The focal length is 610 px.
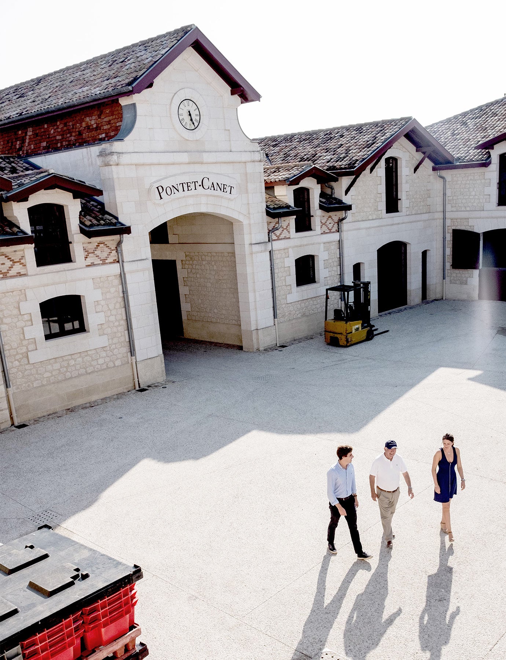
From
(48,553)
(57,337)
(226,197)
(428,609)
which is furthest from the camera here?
(226,197)

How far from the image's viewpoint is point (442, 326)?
21547 mm

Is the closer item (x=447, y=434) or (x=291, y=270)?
(x=447, y=434)

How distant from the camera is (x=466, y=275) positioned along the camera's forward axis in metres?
25.9

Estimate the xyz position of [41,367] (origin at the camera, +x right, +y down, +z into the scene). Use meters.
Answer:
(-4.93, 0.87, 14.32)

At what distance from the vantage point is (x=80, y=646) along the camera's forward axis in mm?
5438

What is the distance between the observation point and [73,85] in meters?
17.9

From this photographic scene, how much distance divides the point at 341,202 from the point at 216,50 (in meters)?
7.36

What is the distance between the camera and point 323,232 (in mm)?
21188

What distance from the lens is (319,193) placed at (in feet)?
69.7

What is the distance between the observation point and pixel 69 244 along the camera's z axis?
1472 cm

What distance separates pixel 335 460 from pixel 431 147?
1719 cm

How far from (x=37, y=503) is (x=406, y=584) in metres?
6.27

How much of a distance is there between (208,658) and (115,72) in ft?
49.1

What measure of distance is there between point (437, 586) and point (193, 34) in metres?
14.2

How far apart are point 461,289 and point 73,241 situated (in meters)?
17.6

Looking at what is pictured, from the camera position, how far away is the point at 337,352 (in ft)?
62.1

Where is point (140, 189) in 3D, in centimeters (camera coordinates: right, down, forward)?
(-288, -359, 1568)

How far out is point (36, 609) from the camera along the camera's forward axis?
16.8 feet

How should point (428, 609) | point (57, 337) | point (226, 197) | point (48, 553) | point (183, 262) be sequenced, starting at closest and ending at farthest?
point (48, 553) < point (428, 609) < point (57, 337) < point (226, 197) < point (183, 262)

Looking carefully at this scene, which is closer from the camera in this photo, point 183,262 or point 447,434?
point 447,434

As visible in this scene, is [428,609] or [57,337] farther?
[57,337]

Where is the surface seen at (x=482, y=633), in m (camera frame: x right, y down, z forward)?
(2.47, 3.27, 6.62)
